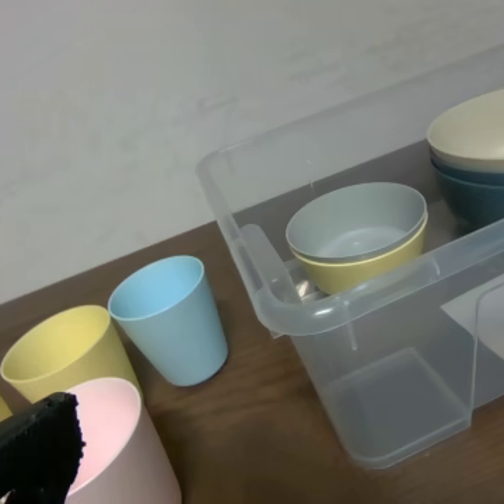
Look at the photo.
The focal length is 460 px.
How far should the hand move laterally to line up with the yellow bowl at <335, 277>?
(A) 4 cm right
(B) 4 cm left
Answer: A
pointing at the pink cup at <126, 475>: required horizontal and vertical move
(A) 8 cm right / 12 cm up
(B) 8 cm left / 12 cm up
(C) 8 cm left / 12 cm down
(D) 8 cm right / 12 cm down
Answer: C
Is the blue-grey bowl at <482, 177> less than 45 cm from where the fingers end?
(A) No
(B) Yes
Answer: B
Along the gripper's pointing direction, would the pink cup at <126, 475> lie beyond a 5 cm advance?
(A) No
(B) Yes
Answer: B
Question for the scene: gripper goes 60 cm ahead in its facing direction — is the yellow bowl at <335, 277> still beyond it?
(A) Yes
(B) No
Answer: B
